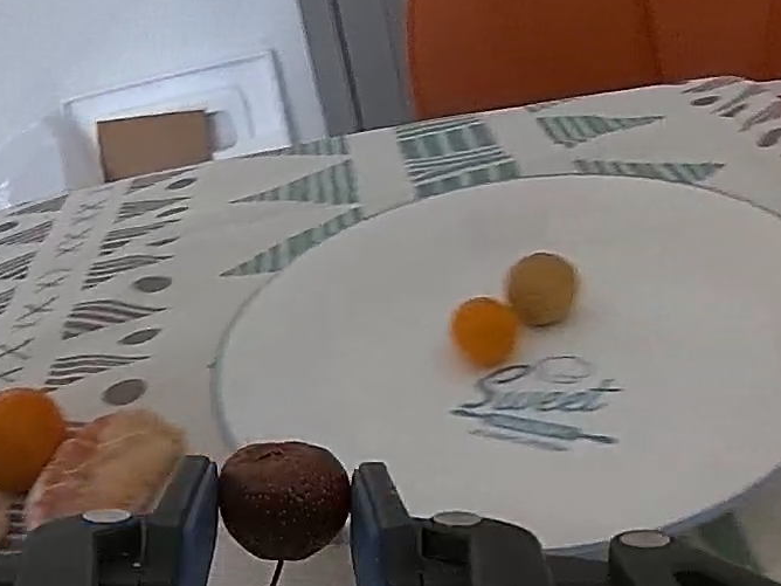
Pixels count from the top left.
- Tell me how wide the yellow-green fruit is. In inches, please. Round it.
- about 1 inch
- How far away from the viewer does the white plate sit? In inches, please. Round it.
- about 10 inches
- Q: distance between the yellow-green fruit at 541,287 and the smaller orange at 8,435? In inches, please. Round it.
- about 8 inches
